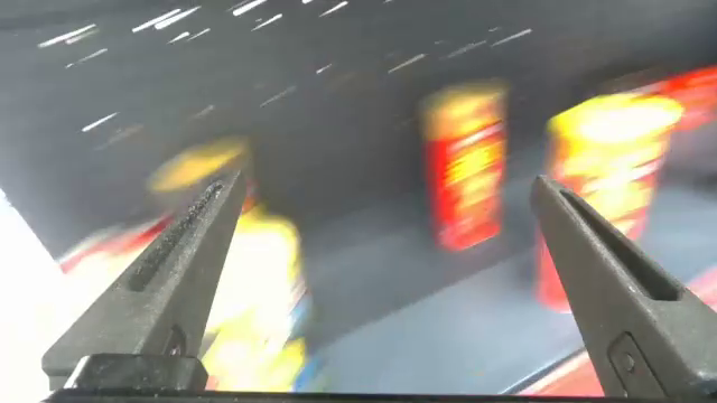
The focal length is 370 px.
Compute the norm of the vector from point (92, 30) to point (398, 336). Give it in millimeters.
About 444 millimeters.

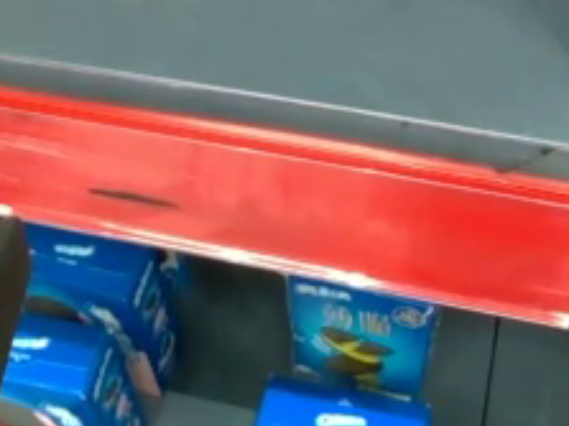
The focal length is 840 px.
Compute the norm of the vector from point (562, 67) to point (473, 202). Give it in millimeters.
About 48 millimeters.

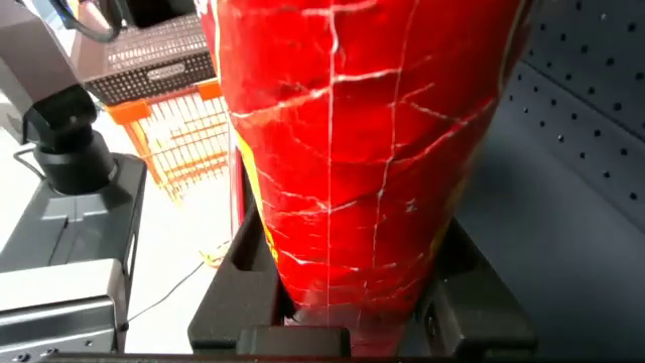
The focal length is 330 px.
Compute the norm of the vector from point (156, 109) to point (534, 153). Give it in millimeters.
About 712 millimeters.

